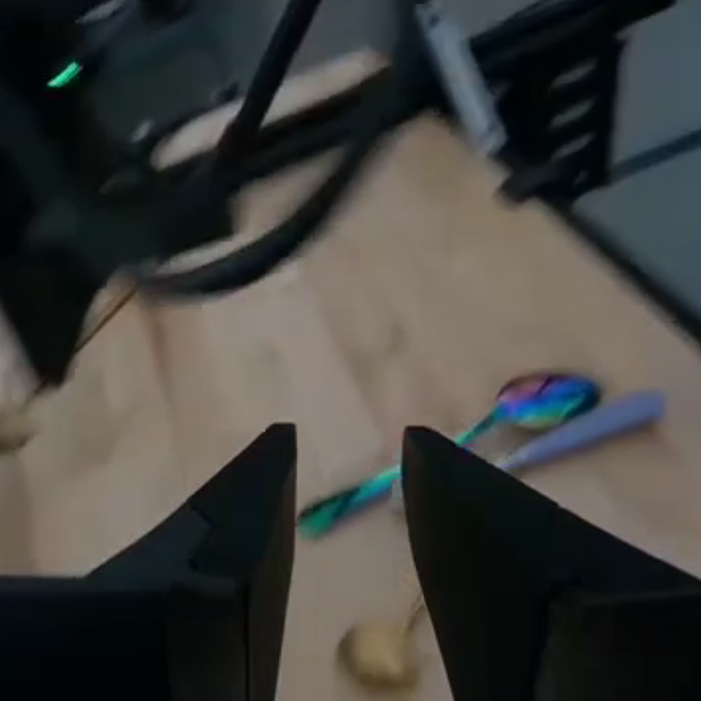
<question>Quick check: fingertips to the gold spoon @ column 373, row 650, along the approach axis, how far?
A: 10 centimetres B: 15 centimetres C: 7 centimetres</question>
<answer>B</answer>
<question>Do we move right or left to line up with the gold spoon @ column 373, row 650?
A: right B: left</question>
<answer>A</answer>
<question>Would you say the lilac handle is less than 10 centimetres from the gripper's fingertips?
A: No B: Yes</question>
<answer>A</answer>
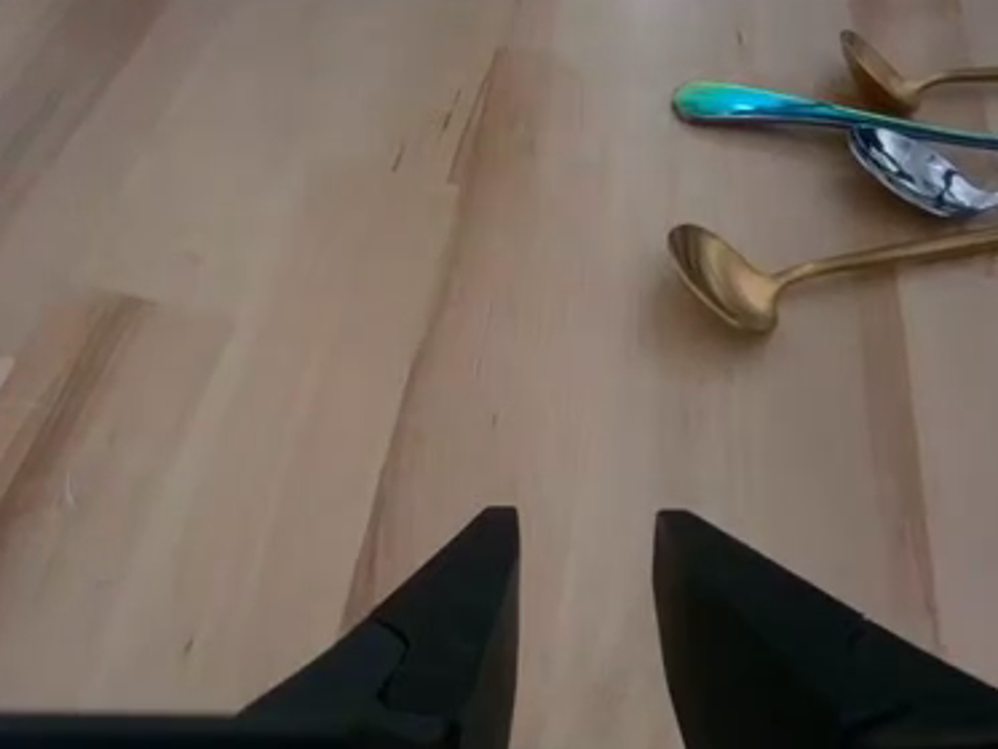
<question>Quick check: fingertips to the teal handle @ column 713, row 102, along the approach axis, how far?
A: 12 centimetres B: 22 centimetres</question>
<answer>B</answer>
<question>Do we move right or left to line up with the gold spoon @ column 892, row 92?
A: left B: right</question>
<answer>B</answer>
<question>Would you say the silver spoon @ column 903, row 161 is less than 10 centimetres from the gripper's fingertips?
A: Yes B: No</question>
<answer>B</answer>
